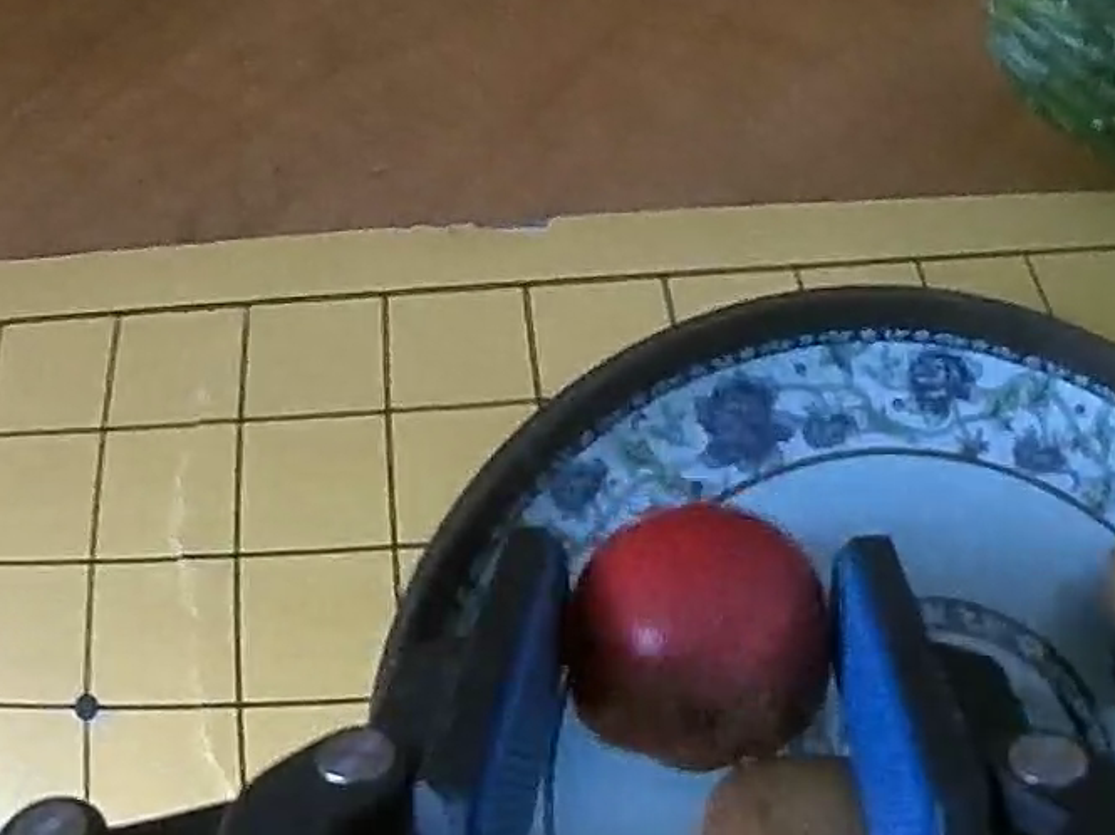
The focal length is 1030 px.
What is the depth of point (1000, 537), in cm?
15.0
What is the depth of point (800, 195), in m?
0.20
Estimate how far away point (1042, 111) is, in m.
0.17
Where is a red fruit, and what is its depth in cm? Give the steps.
Position in the image: (701, 639)
Opposite edges: (573, 590), (825, 682)
Span in the image = √((825 − 573)² + (682 − 590)²) = 268 px
True span ≈ 3.0 cm
Distance = focal length × true span / span in the image = 1030 × 3.0 / 268 = 11.5 cm
